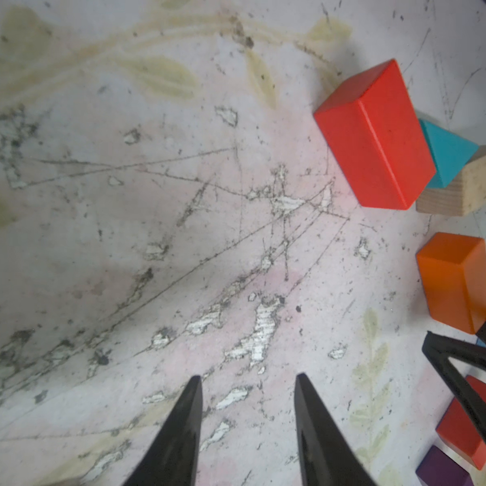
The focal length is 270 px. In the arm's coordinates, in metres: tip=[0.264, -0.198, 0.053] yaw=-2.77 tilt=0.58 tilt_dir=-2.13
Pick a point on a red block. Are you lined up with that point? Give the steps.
Red block: at (366, 117)
Going straight down, the gripper lands at: (210, 339)
Gap right in the picture ≈ 0.060 m
Gap up in the picture ≈ 0.095 m
Picture right, in the arm's axes = (cos(yaw), sin(yaw)) = (cos(-2.77), sin(-2.77)) = (-0.932, -0.363)
Picture up, in the arm's axes = (-sin(yaw), cos(yaw)) = (0.363, -0.932)
Move = gap right × picture right + gap up × picture up = 0.060 × (-0.932, -0.363) + 0.095 × (0.363, -0.932) = (-0.021, -0.110) m
Goal = tip + move = (0.264, -0.198) + (-0.021, -0.110) = (0.243, -0.308) m
Distance to move = √((-0.021)² + (-0.110)²) = 0.112 m
Lined up (within 0.02 m)? 0.112 ≥ 0.02, so no
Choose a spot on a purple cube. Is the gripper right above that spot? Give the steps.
Purple cube: at (431, 468)
Going straight down, the gripper lands at: (210, 339)
Gap right in the picture ≈ 0.197 m
Gap up in the picture ≈ -0.157 m
Picture right, in the arm's axes = (cos(yaw), sin(yaw)) = (cos(-2.77), sin(-2.77)) = (-0.932, -0.363)
Picture up, in the arm's axes = (-sin(yaw), cos(yaw)) = (0.363, -0.932)
Move = gap right × picture right + gap up × picture up = 0.197 × (-0.932, -0.363) + (-0.157) × (0.363, -0.932) = (-0.241, 0.075) m
Goal = tip + move = (0.264, -0.198) + (-0.241, 0.075) = (0.023, -0.123) m
Distance to move = √((-0.241)² + 0.075²) = 0.252 m
Lined up (within 0.02 m)? 0.252 ≥ 0.02, so no
